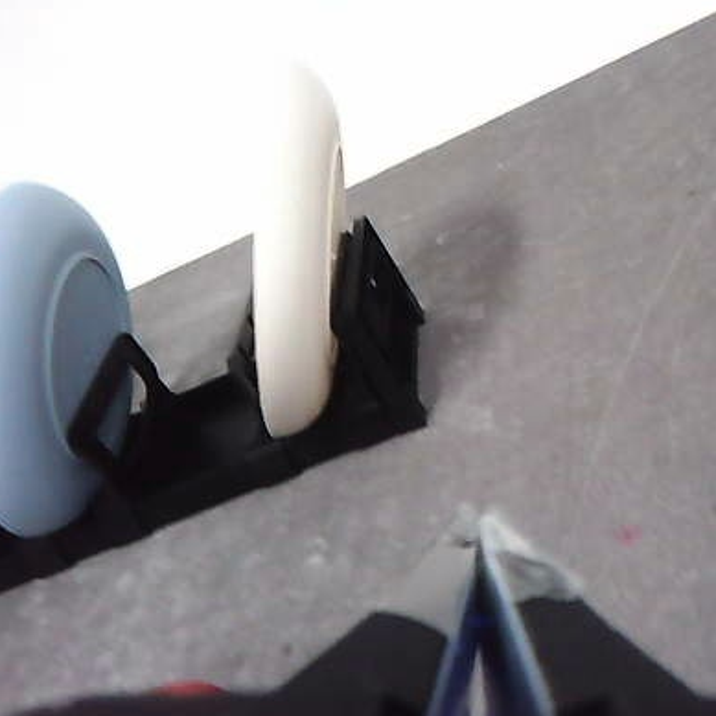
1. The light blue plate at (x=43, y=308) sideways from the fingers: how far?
21.8 centimeters to the left, roughly.
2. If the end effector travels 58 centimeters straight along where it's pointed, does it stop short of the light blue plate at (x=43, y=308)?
Nope.
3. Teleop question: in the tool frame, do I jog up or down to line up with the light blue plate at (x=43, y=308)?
Move the gripper down.
